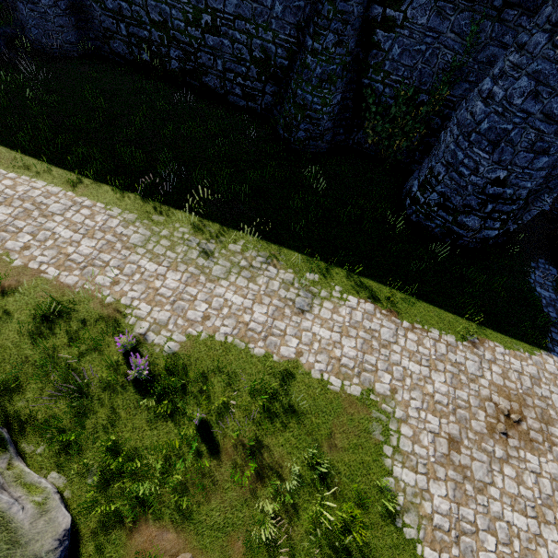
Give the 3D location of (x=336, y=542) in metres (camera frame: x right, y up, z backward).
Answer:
(1.08, -4.94, -5.54)

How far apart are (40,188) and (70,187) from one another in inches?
32.4

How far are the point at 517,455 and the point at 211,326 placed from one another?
8.82 meters

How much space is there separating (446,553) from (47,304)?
10.9m

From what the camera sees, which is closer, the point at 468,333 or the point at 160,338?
the point at 160,338

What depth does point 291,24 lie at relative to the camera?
39.3ft

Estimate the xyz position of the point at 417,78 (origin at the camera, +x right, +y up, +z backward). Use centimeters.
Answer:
(571, 826, -1198)

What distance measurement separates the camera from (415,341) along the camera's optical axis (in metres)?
9.03

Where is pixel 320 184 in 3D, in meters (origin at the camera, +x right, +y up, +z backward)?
(1.82, 4.09, -12.68)

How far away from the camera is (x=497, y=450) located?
7.64 metres

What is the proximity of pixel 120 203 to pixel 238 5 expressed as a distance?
9693mm

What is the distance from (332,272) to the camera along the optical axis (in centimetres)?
998

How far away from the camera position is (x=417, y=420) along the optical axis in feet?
25.3

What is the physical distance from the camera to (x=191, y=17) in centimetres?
1295

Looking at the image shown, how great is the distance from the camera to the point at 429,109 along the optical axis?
12564mm

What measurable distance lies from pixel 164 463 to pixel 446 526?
6.35 metres

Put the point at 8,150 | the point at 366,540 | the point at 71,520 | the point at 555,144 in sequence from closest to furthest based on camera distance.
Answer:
the point at 71,520
the point at 366,540
the point at 555,144
the point at 8,150

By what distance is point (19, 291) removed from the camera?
7769mm

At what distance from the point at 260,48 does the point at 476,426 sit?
16.3m

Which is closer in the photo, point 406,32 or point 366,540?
point 366,540

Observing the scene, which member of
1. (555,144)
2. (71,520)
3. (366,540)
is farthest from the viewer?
(555,144)

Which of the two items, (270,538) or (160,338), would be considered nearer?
(270,538)

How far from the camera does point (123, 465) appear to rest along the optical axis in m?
6.08
